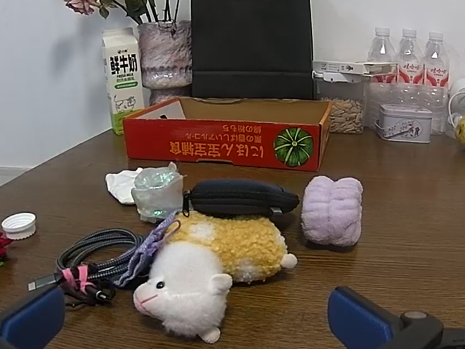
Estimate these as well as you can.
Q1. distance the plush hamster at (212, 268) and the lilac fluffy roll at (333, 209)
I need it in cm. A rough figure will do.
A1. 14

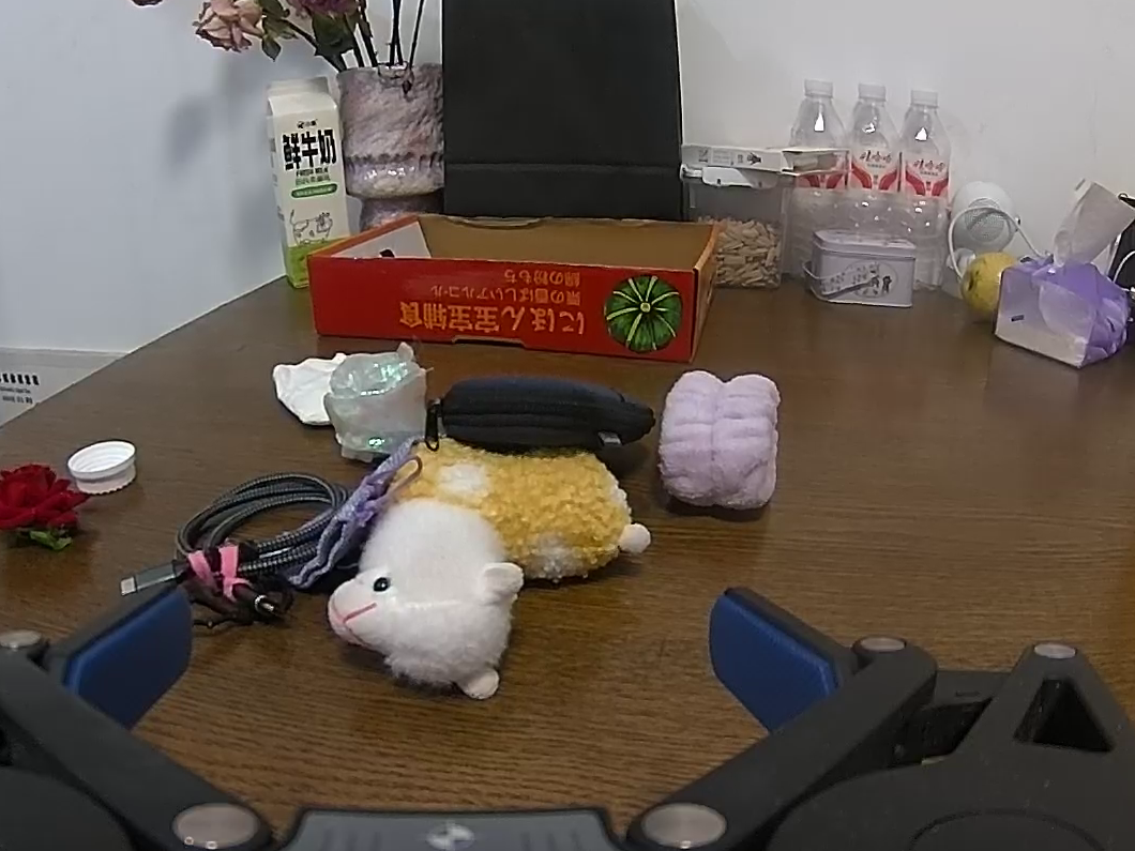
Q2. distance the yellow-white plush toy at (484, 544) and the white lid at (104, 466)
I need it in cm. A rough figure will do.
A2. 26

